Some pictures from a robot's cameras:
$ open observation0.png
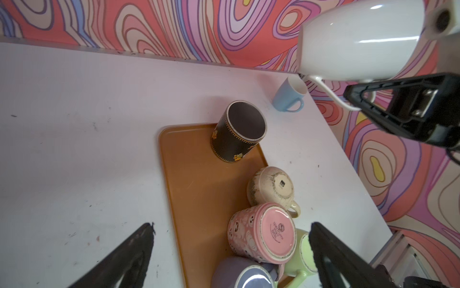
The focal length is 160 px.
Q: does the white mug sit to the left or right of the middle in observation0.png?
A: right
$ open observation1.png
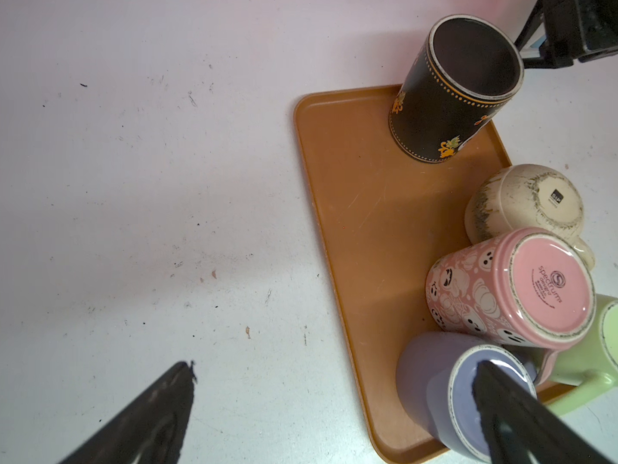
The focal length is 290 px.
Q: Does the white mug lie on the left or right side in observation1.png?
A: right
